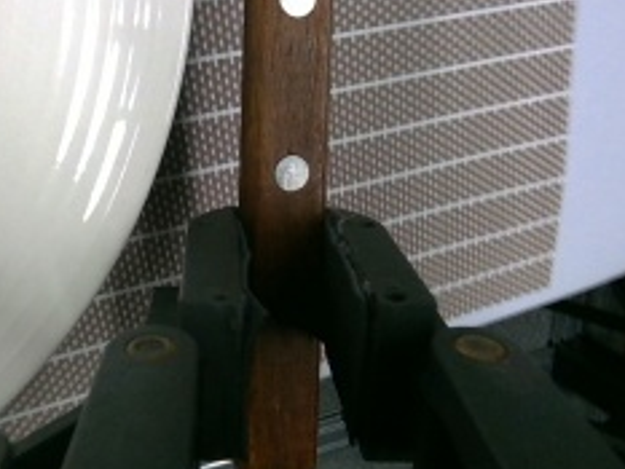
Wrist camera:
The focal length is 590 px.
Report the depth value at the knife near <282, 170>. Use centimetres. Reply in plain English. Along the camera's viewing axis, the knife near <282, 170> is 9.4 cm out.
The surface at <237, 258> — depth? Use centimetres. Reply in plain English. Along the camera's viewing axis, the surface at <237, 258> is 8.4 cm out.
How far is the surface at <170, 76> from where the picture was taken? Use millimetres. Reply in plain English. Looking through the camera, the surface at <170, 76> is about 91 mm away.
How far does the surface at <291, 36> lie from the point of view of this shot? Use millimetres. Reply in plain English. The distance between the lens and the surface at <291, 36> is 89 mm.
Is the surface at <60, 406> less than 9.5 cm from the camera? No.
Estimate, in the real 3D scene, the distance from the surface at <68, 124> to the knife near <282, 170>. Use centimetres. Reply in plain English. The estimated distance from the knife near <282, 170> to the surface at <68, 124> is 3.5 cm.
